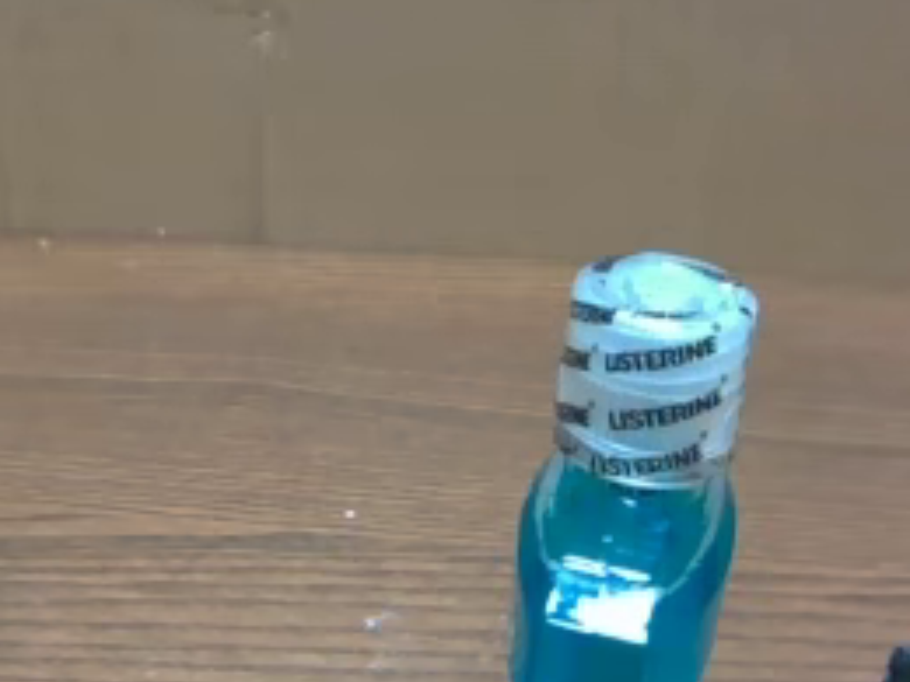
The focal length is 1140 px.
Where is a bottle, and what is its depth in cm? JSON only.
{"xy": [631, 505], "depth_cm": 19.5}
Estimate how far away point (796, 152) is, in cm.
58.2
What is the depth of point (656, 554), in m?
0.193
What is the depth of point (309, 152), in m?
0.614
